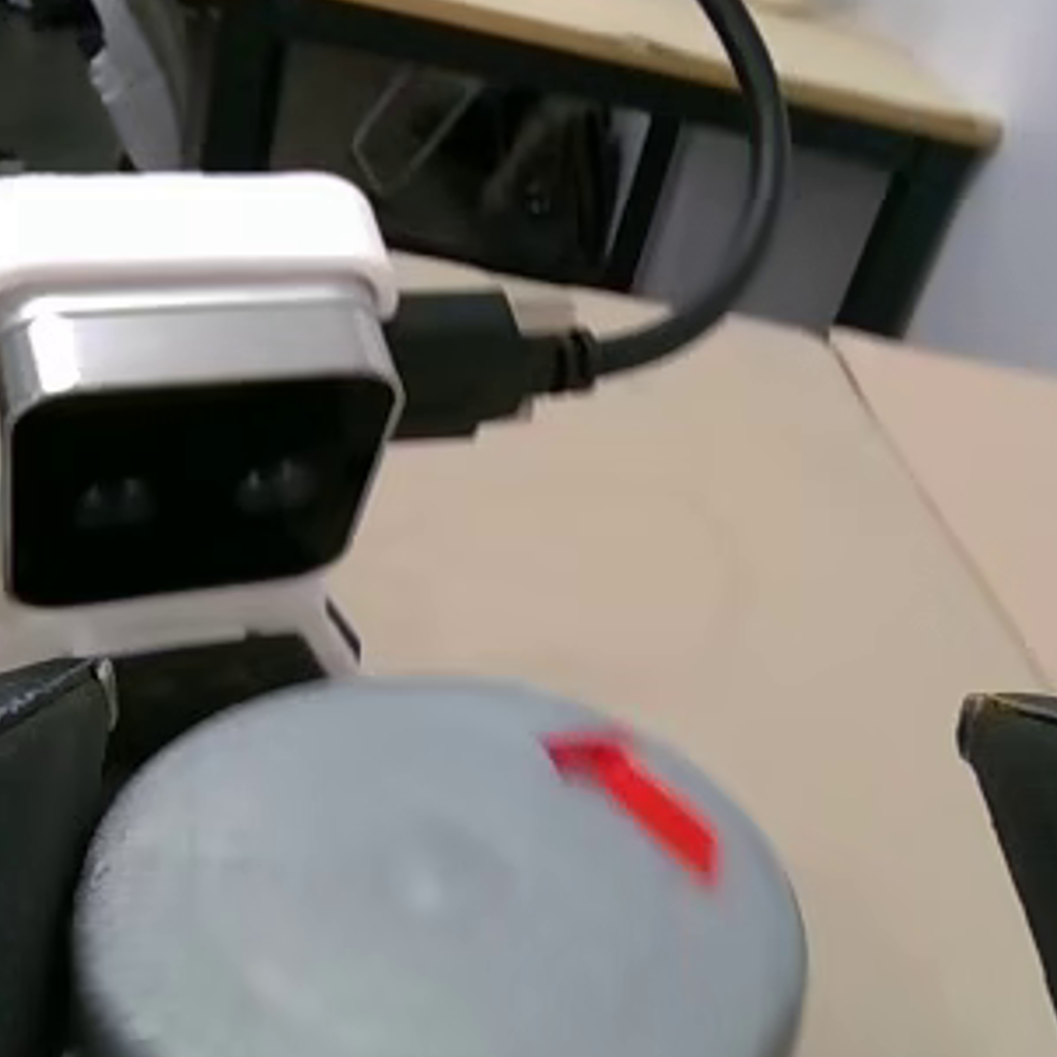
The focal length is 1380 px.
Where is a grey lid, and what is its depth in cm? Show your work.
Location: (421, 1013)
Opposite edges: (82, 983), (803, 983)
Apparent span = 803 - 82 = 721 px
True span ≈ 4.6 cm
Depth = focal length · true span / apparent span = 1380 · 4.6 / 721 = 8.8 cm
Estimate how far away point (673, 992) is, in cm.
8.8
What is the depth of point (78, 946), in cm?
8.5
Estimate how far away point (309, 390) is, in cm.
14.3
